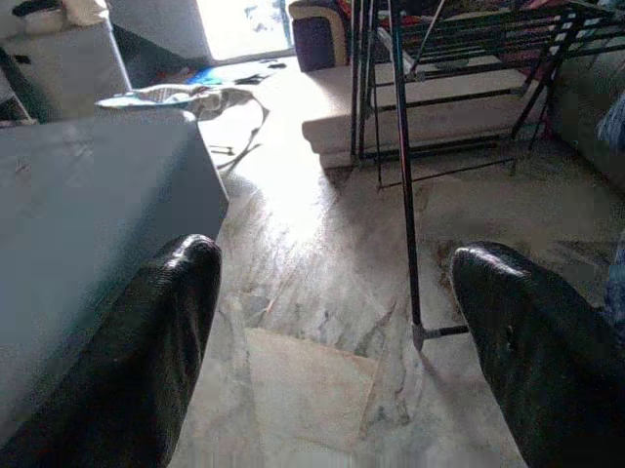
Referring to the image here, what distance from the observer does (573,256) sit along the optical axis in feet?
3.208

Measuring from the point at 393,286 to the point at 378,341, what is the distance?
16.7 cm

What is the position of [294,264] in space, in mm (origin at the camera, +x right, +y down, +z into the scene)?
(-51, 86, 1089)

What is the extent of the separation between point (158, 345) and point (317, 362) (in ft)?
2.731

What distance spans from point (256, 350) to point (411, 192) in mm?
488

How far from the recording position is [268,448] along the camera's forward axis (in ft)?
2.401

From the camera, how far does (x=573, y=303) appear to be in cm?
6.5

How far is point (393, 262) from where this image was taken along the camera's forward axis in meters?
1.044

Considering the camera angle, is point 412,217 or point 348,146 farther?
point 348,146

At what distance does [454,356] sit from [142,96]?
1.413m

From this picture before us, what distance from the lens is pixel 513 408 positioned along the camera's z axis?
0.074 meters

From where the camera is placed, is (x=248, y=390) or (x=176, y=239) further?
(x=248, y=390)

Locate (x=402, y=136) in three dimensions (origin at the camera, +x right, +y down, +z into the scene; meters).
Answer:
(0.160, -0.173, 0.702)

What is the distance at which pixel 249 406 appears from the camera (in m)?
0.797

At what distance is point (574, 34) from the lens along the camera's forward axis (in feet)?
3.196

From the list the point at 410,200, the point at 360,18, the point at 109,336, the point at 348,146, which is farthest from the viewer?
the point at 348,146

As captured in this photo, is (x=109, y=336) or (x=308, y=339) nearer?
(x=109, y=336)

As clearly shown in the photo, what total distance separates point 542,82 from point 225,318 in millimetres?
1123

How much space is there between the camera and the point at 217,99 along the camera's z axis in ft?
4.743

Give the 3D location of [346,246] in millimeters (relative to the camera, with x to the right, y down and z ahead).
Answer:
(94, 36, 1118)

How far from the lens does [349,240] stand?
113.4 cm

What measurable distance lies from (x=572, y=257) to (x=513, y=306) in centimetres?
109.1

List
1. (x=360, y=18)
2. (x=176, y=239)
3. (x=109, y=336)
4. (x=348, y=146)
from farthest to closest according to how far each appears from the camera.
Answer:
(x=348, y=146)
(x=360, y=18)
(x=176, y=239)
(x=109, y=336)
